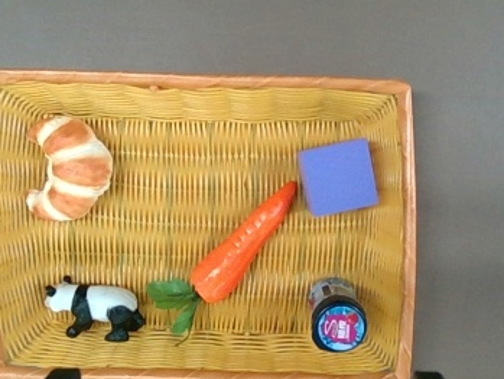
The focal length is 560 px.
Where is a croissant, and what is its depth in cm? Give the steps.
Pixel: (68, 168)
Edges: (68, 220), (73, 118)
Span in the image = sqrt((73 - 68)**2 + (220 - 118)**2) = 102 px
True span ~ 9.6 cm
Distance from the camera = focal length * true span / span in the image = 560 * 9.6 / 102 = 52.7 cm
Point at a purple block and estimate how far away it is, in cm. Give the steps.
Pixel: (338, 177)
Edges: (302, 183), (375, 171)
Span in the image = sqrt((375 - 302)**2 + (183 - 171)**2) = 74 px
True span ~ 6.6 cm
Distance from the camera = focal length * true span / span in the image = 560 * 6.6 / 74 = 49.9 cm
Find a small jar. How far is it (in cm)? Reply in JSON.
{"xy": [338, 317], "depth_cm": 48.7}
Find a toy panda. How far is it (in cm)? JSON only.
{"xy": [97, 305], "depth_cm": 53.8}
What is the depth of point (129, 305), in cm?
54.1
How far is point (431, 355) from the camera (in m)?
0.58
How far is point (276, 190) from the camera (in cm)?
56.5
